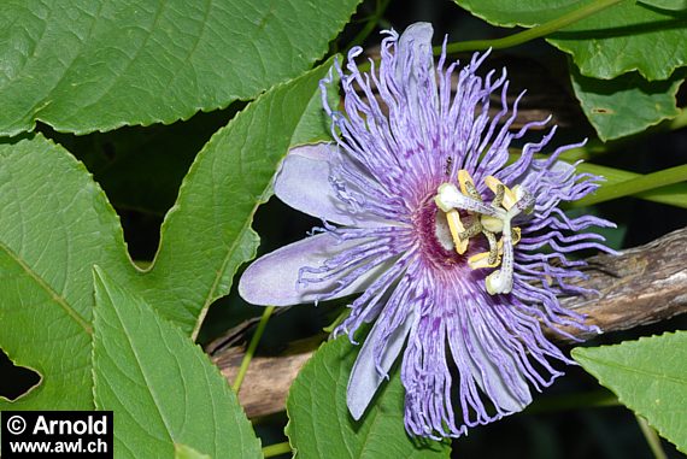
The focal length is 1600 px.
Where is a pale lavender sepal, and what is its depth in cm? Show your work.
Location: (288, 266)
Edge pixels: (239, 284), (394, 259)
Apparent size = √((394 - 239)² + (284 - 259)²) = 157 px
Real size ≈ 2.6 cm
Distance from the camera = focal length × real size / apparent size = 1600 × 2.6 / 157 = 26.5 cm
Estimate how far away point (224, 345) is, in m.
0.290
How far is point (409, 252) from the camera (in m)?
0.279
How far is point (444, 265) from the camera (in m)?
0.287
